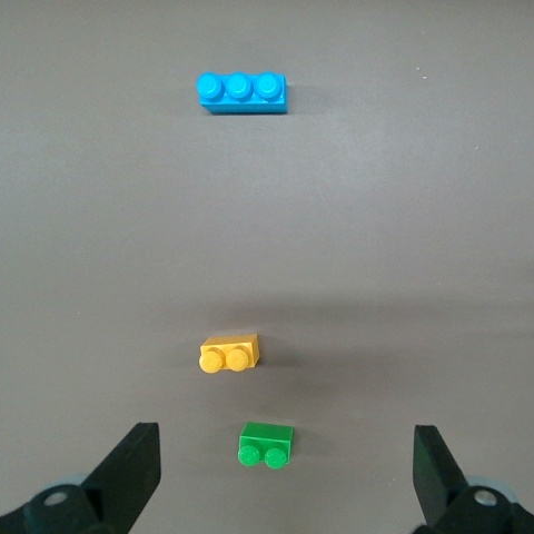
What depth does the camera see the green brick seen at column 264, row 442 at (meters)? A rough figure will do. It's about 0.52 meters away.
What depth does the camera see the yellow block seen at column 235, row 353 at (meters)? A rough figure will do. It's about 0.50 meters away.
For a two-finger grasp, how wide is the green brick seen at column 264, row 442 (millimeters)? Probably around 45 millimeters.
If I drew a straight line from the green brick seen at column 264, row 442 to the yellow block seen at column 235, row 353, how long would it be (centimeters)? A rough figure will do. Just about 12 centimeters.
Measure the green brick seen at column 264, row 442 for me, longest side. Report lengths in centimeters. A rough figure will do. Around 6 centimeters long.
